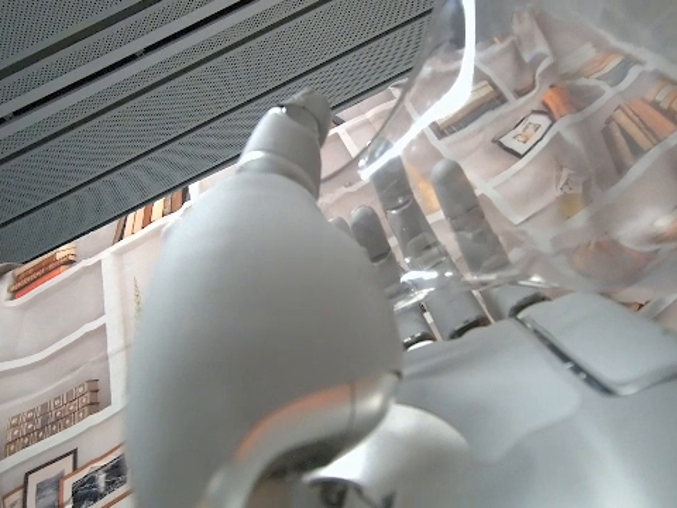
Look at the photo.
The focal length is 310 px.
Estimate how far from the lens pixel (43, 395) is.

593 mm

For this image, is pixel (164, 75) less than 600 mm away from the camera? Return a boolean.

False

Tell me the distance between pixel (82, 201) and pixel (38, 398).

1149 mm

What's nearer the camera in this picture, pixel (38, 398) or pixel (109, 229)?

Pixel (38, 398)

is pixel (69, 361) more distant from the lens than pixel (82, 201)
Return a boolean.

False

